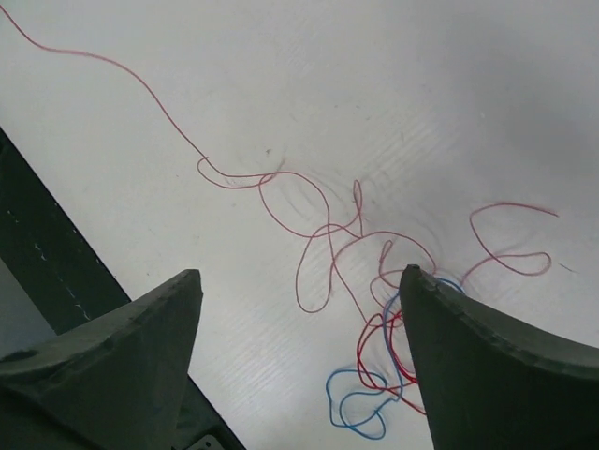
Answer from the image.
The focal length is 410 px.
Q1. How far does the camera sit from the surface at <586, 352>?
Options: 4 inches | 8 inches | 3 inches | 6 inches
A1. 3 inches

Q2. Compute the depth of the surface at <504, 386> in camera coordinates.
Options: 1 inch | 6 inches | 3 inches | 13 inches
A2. 3 inches

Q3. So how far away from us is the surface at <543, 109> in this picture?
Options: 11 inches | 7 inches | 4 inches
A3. 11 inches

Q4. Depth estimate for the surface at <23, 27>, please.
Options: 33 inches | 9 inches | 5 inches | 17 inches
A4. 17 inches

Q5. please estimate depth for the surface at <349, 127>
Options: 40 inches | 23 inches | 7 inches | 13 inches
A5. 13 inches

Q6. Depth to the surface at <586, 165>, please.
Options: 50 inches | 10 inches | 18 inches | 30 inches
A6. 10 inches

